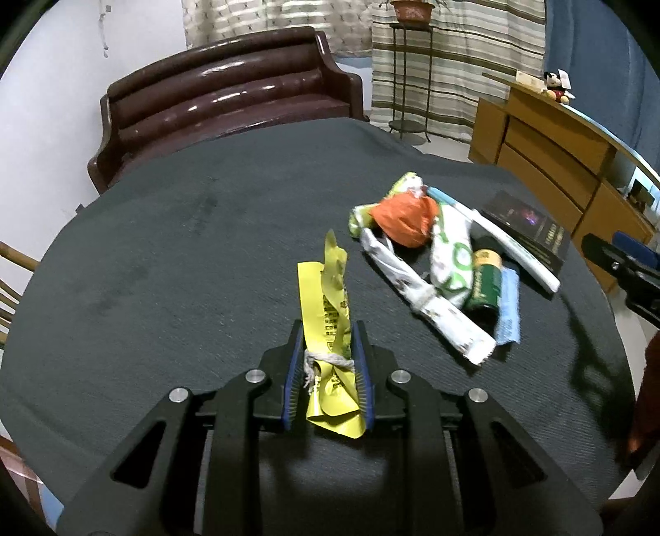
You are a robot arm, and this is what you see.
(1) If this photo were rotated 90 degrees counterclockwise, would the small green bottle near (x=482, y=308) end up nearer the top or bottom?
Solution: Top
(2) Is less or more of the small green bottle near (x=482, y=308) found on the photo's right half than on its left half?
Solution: More
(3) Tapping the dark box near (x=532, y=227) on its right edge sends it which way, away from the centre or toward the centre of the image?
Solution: Toward the centre
